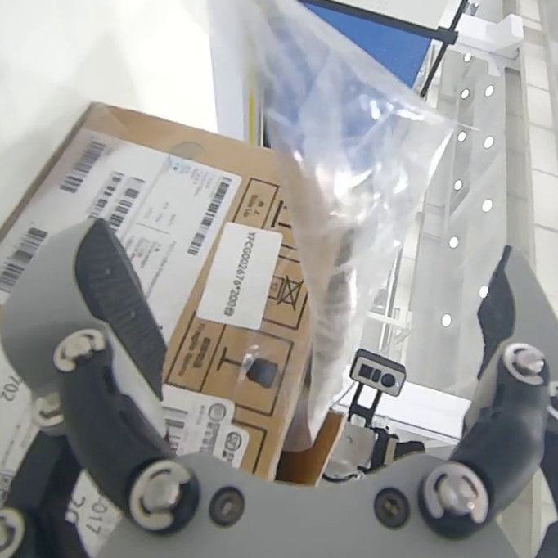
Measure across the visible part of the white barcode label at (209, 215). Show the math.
Actual span ≈ 4.7 cm
Edges: (191, 255), (228, 178)
Span in the image = √((228 - 191)² + (255 - 178)²) = 85 px
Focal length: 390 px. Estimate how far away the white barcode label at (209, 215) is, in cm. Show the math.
Distance = focal length × actual span / span in the image = 390 × 4.7 / 85 = 21.6 cm
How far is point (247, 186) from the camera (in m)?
0.21
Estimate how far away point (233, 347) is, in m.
0.18
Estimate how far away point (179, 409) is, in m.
0.17
